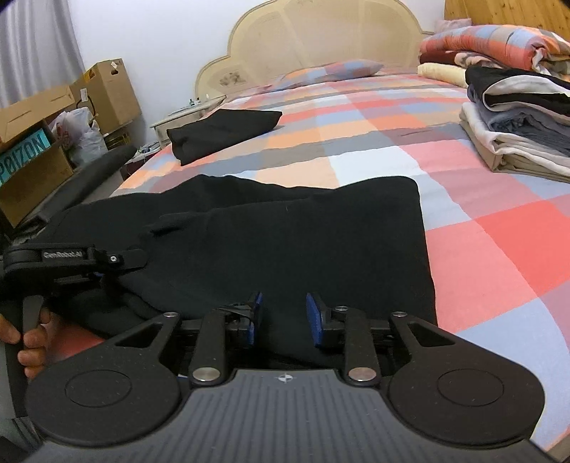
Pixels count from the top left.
Q1. Where in the image can you see a checked bedspread?
A1. x=463, y=199

Q2. Let me know the depth of the nightstand. (in millimetres) A rough figure will do.
A2. Maybe 1346 millimeters.

Q3. Please tell me the depth of the headboard @ x=314, y=38 as seen from the camera. (in millimetres) A rough figure will do.
A3. 1387 millimeters from the camera.

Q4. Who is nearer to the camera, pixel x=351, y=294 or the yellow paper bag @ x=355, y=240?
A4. There isn't a yellow paper bag in this view.

Q5. distance from pixel x=82, y=93 to the folded black garment @ x=221, y=131 in millimetres? A rough figure will do.
A5. Roughly 1585 millimeters.

